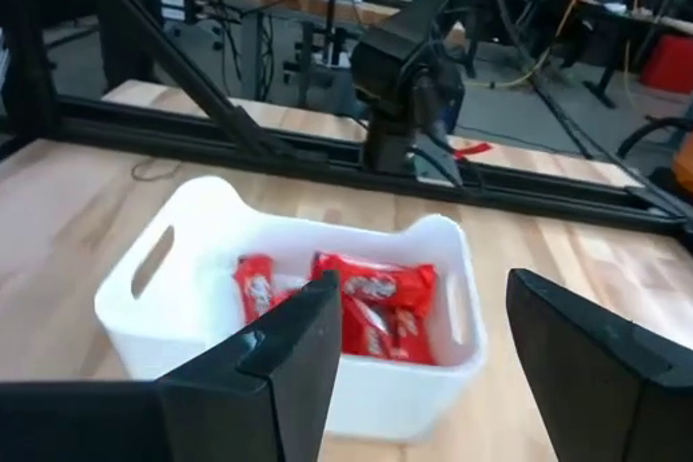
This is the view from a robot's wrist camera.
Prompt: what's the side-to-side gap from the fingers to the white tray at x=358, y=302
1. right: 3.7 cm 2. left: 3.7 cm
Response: 2

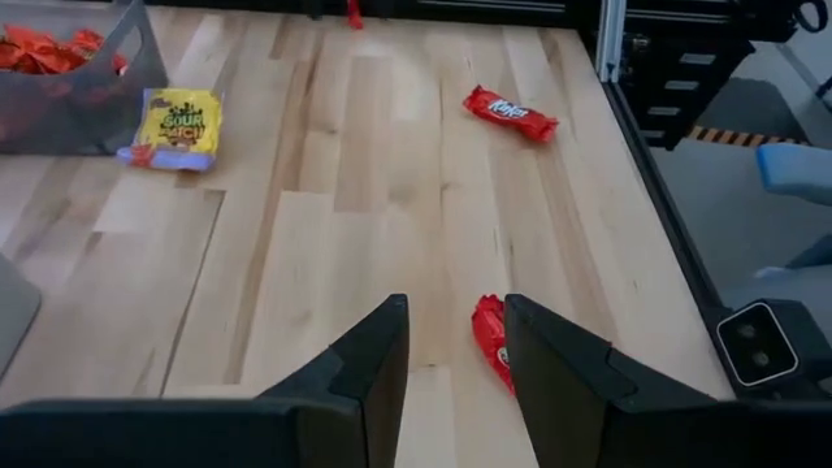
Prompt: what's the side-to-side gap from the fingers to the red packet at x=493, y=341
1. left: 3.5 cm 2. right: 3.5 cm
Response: 2

